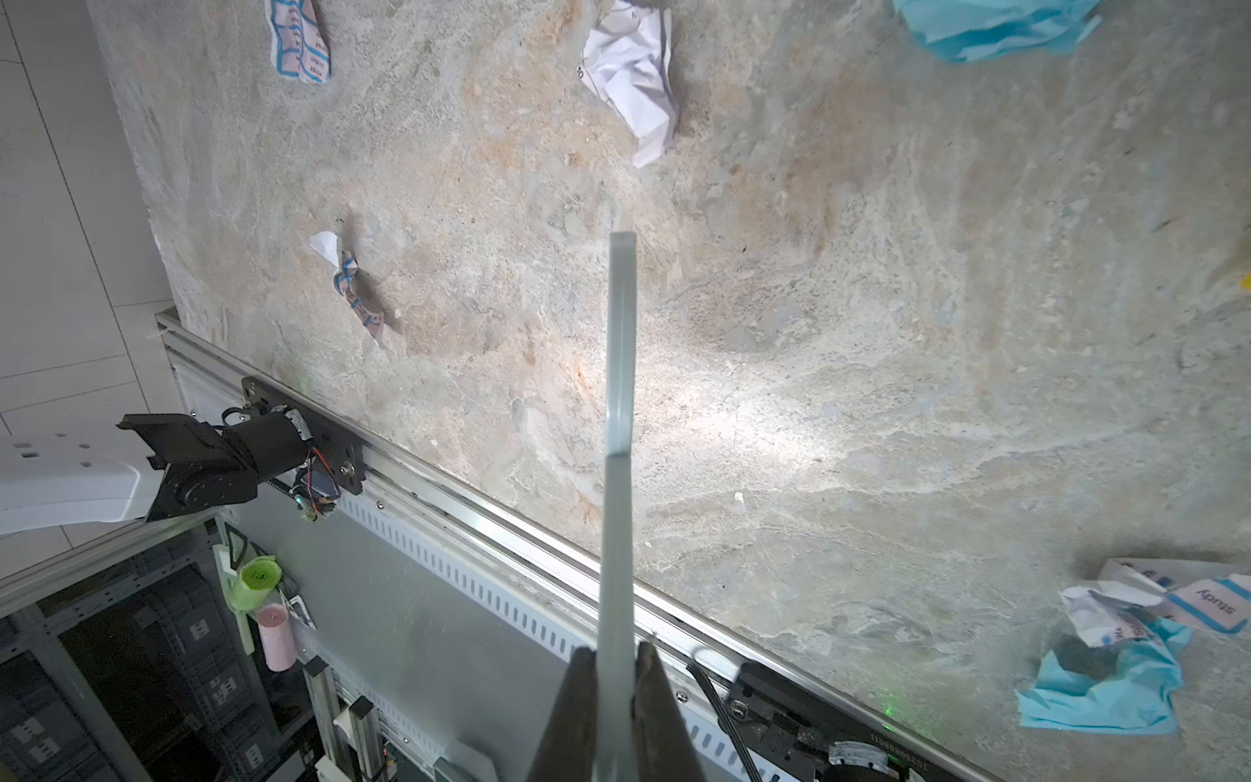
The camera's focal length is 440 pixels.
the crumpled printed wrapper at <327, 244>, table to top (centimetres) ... 2.4
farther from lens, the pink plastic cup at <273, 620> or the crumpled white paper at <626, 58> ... pink plastic cup
